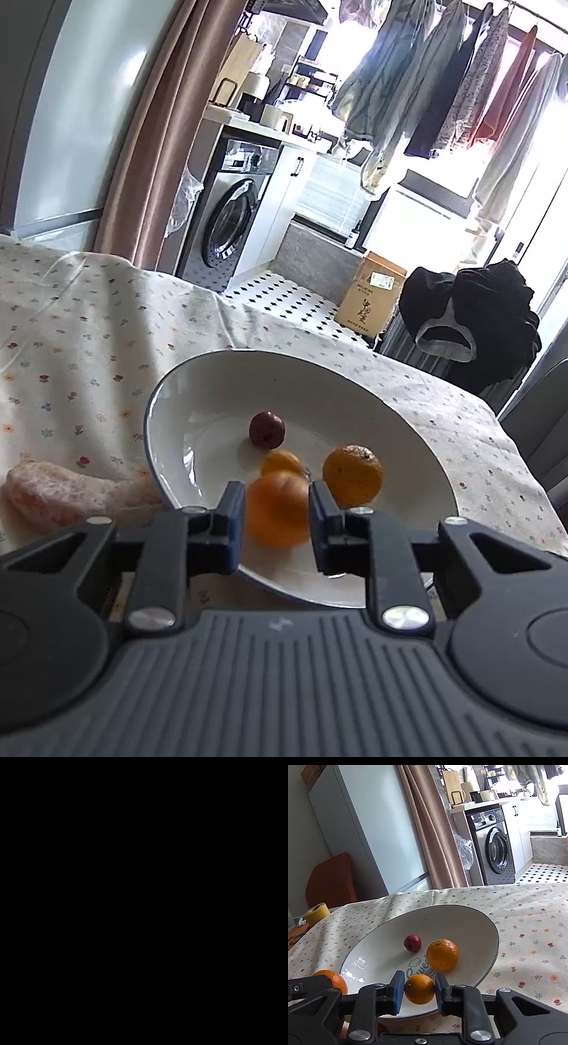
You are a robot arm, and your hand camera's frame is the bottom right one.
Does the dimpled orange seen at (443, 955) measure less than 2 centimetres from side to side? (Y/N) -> N
